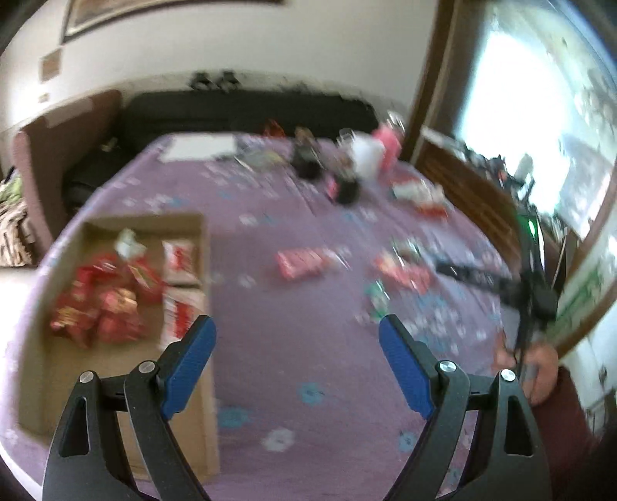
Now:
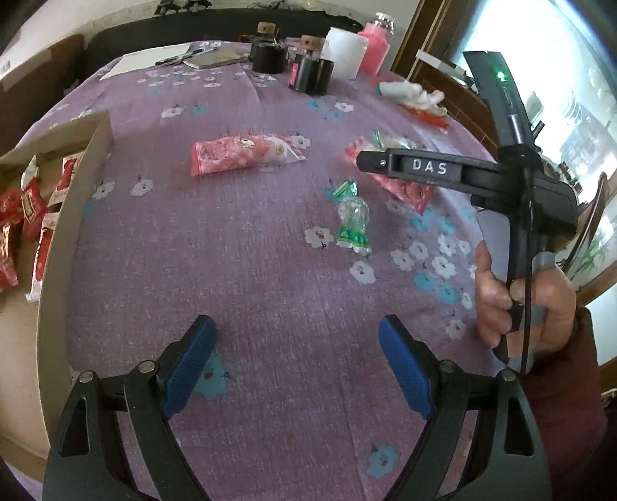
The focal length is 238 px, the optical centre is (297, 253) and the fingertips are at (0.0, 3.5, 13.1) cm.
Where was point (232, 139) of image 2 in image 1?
[304, 252]
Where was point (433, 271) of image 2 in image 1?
[430, 332]
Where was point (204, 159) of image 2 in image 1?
[289, 266]
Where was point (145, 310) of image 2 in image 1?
[270, 362]
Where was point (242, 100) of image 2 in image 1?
[300, 214]
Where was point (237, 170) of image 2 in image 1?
[310, 275]
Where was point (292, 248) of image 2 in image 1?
[348, 326]
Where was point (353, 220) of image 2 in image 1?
[381, 307]
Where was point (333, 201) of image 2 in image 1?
[369, 295]
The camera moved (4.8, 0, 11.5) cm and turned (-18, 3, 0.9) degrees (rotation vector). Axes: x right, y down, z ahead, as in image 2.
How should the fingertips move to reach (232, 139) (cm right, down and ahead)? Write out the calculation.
Same point in image 1: (304, 252)
Lens distortion: too large to triangulate
Estimated depth ~ 17.4 cm
Right of the camera ~ -5.3 cm
Down from the camera ~ -9.3 cm
Offset = (right, down, depth) - fingertips = (-5.3, -9.3, 17.4) - (0.0, 3.5, 13.1) = (-5.3, -12.8, 4.3) cm
Is that point where the fingertips would close? no
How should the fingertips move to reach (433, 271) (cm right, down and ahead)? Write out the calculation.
Same point in image 1: (430, 332)
Lens distortion: too large to triangulate
Estimated depth ~ 17.1 cm
Right of the camera ~ 11.1 cm
Down from the camera ~ 1.5 cm
Offset = (right, down, depth) - fingertips = (11.1, 1.5, 17.1) - (0.0, 3.5, 13.1) = (11.1, -2.0, 4.0) cm
Is that point where the fingertips would close? no
